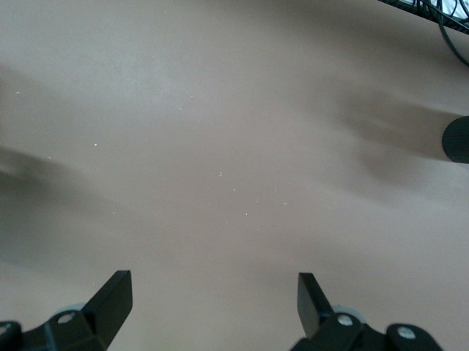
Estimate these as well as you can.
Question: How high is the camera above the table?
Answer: The camera is at 587 mm.

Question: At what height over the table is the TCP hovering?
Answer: The drop is 430 mm.

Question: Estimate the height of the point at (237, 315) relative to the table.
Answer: It's 0 mm up.

